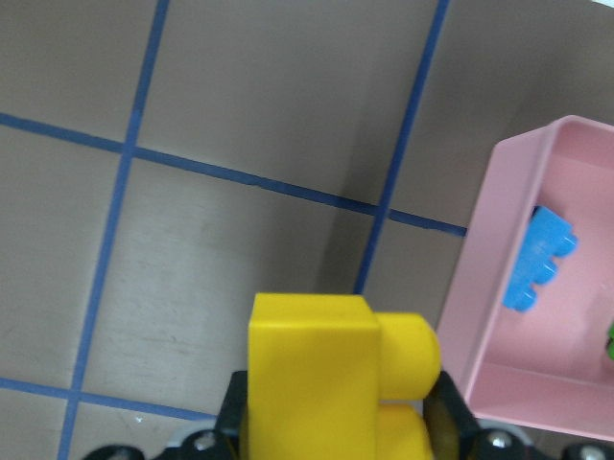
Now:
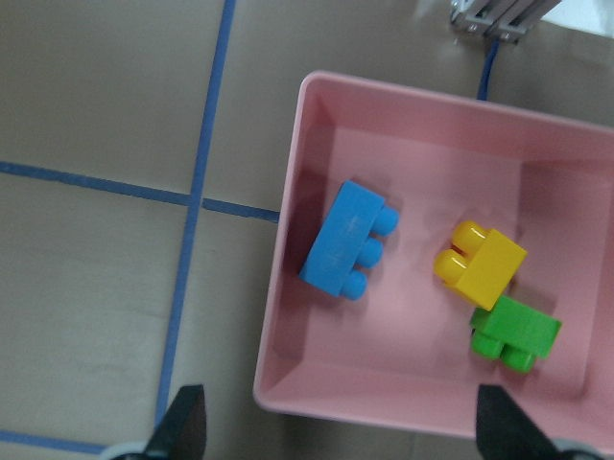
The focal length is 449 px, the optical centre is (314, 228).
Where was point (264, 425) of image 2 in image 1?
hidden
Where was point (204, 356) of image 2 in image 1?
hidden
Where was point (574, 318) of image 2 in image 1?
out of view
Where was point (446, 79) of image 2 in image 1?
[570, 87]
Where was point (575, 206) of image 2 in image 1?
out of view
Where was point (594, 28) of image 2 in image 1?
out of view
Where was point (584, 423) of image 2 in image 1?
out of view
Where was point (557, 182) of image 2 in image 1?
out of view
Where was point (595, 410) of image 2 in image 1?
out of view
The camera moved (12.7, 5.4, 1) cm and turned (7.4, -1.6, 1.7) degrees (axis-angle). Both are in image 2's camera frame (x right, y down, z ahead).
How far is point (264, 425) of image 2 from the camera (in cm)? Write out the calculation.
Match in image 1: hidden, so can't triangulate
Estimated depth ≈ 42.4 cm
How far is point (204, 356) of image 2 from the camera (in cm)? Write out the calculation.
Match in image 1: hidden, so can't triangulate
Estimated depth ≈ 41.7 cm
